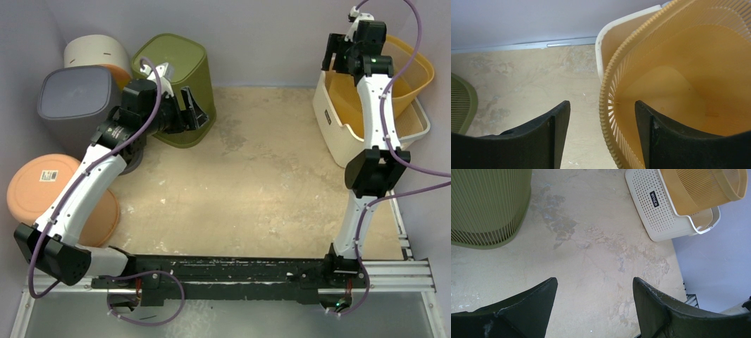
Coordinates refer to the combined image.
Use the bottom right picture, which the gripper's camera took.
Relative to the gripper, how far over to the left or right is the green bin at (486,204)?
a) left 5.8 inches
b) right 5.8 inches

a

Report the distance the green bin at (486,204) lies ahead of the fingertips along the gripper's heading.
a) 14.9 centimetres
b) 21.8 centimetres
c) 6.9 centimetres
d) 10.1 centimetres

d

